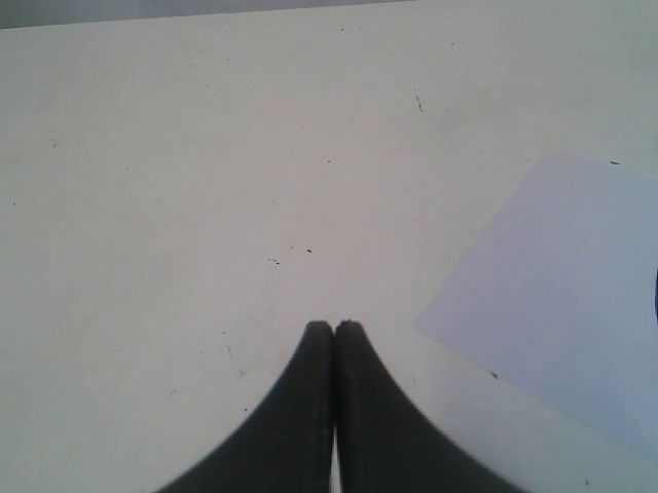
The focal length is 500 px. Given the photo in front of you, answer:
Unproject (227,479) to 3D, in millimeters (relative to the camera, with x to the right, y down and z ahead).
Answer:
(-12, 31, 61)

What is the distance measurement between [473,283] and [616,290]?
0.08 meters

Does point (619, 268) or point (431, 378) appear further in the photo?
point (619, 268)

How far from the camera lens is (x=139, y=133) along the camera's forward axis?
17.57 inches

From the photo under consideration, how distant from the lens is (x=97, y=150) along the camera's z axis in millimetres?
430

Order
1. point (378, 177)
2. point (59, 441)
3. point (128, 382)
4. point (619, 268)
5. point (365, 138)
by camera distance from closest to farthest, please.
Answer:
point (59, 441), point (128, 382), point (619, 268), point (378, 177), point (365, 138)

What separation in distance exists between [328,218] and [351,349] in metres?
0.25

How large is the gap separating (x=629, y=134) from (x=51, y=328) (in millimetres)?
438

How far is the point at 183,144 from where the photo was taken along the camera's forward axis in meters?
0.43

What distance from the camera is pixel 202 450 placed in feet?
0.77

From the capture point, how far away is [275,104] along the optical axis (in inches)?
18.58

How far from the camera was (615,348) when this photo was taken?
10.48 inches

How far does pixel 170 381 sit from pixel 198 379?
0.048 ft

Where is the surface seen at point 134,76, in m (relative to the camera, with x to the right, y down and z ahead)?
(-0.200, -0.153, 0.528)

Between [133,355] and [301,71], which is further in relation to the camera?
[301,71]

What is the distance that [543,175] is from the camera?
37.8 cm

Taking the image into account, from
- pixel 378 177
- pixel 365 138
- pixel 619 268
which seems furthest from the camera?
pixel 365 138

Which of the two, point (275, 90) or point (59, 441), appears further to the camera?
point (275, 90)

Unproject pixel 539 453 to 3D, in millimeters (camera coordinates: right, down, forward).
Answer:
(94, 102, 228)

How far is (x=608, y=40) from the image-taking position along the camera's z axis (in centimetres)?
53.6

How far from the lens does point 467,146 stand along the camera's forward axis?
40.9 centimetres

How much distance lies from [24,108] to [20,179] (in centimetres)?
12.5

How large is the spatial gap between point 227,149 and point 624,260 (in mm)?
297
